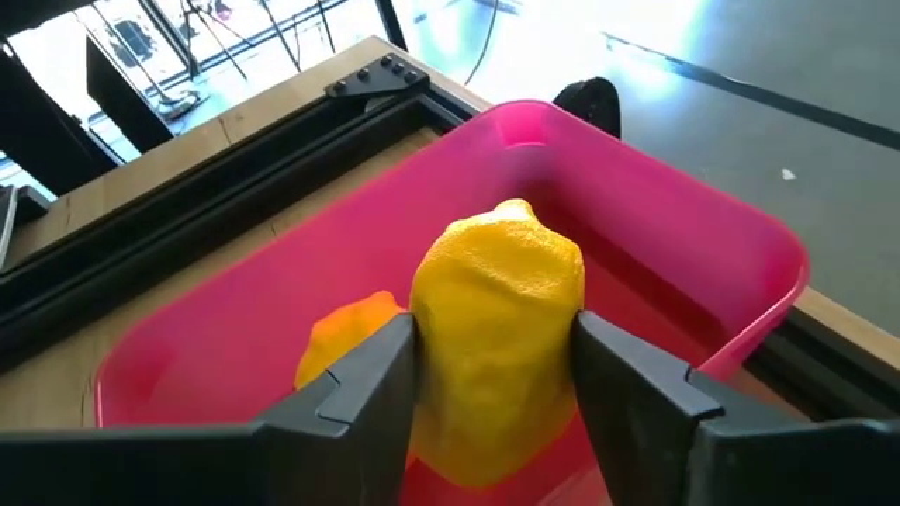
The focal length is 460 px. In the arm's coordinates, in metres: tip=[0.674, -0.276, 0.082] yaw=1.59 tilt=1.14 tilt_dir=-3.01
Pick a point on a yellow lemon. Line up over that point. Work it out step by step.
Yellow lemon: at (501, 304)
Where the gripper would land: (502, 332)
Offset right in the image ≈ 0.002 m
Offset up in the image ≈ -0.001 m
Image right, in the arm's axes = (cos(yaw), sin(yaw)) = (cos(1.59), sin(1.59)) = (-0.019, 1.000)
Image up, in the arm's axes = (-sin(yaw), cos(yaw)) = (-1.000, -0.019)
Move = offset right × image right + offset up × image up = 0.002 × (-0.019, 1.000) + (-0.001) × (-1.000, -0.019) = (0.001, 0.002) m
Goal = tip + move = (0.674, -0.276) + (0.001, 0.002) = (0.675, -0.274) m
Distance to move = √(0.001² + 0.002²) = 0.002 m
Lined up before moving (within 0.02 m)? 0.002 < 0.02, so yes
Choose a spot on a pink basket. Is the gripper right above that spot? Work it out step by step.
Pink basket: at (675, 224)
Where the gripper would land: (502, 332)
Offset right in the image ≈ 0.056 m
Offset up in the image ≈ 0.046 m
Image right, in the arm's axes = (cos(yaw), sin(yaw)) = (cos(1.59), sin(1.59)) = (-0.019, 1.000)
Image up, in the arm's axes = (-sin(yaw), cos(yaw)) = (-1.000, -0.019)
Move = offset right × image right + offset up × image up = 0.056 × (-0.019, 1.000) + 0.046 × (-1.000, -0.019) = (-0.047, 0.055) m
Goal = tip + move = (0.674, -0.276) + (-0.047, 0.055) = (0.627, -0.221) m
Distance to move = √((-0.047)² + 0.055²) = 0.072 m
Lined up (within 0.02 m)? 0.072 ≥ 0.02, so no
